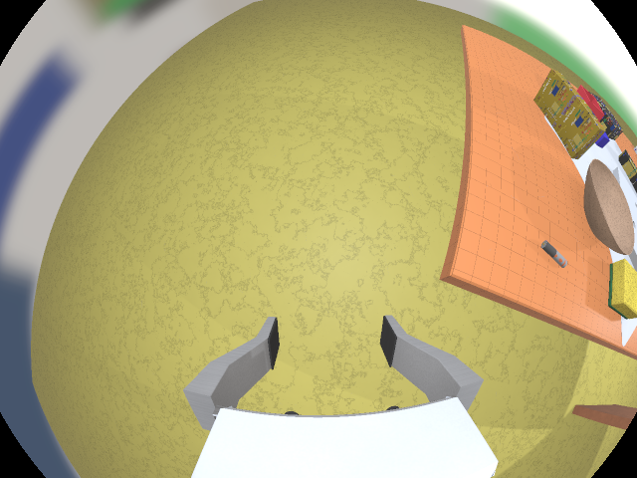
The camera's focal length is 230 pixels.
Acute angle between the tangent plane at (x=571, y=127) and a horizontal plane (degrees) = 90
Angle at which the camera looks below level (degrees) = 70
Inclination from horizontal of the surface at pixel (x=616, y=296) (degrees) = 89
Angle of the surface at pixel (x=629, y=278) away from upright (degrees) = 88
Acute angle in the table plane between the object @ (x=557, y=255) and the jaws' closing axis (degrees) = 36
